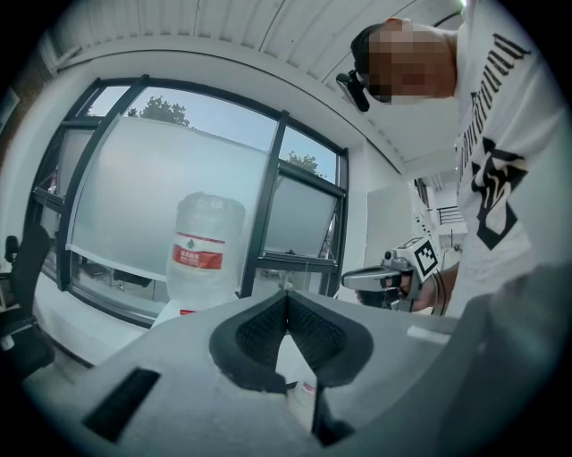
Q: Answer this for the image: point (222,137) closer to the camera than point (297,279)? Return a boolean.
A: True
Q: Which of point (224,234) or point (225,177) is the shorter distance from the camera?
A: point (224,234)
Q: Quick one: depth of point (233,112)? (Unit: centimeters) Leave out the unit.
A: 105.2
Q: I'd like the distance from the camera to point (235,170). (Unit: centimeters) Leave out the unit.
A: 100.7
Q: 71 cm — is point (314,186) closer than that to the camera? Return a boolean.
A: False
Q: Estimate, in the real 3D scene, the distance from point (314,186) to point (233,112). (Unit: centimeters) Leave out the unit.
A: 110.7
